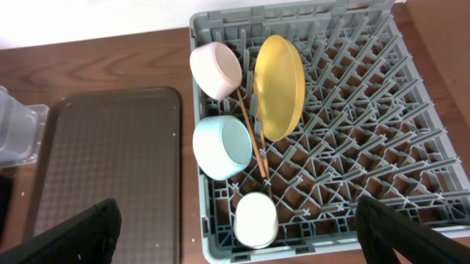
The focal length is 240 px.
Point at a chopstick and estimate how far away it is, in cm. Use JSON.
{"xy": [240, 98], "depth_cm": 51.2}
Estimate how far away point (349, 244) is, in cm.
34.9
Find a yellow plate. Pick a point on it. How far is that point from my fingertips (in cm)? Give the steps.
Where the fingertips would meet: pixel (232, 218), depth ≈ 9.5 cm
Yellow plate: pixel (280, 79), depth ≈ 44.0 cm
Ahead = object depth − fingertip depth = 44.0 − 9.5 = 34.5 cm
Right of the fingertips ≈ 8.8 cm
Down from the fingertips ≈ -13.0 cm
Distance = √(ahead² + right² + down²) = √(34.5² + 8.8² + (-13.0)²) = 37.9 cm
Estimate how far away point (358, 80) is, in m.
0.544
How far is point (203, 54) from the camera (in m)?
0.445
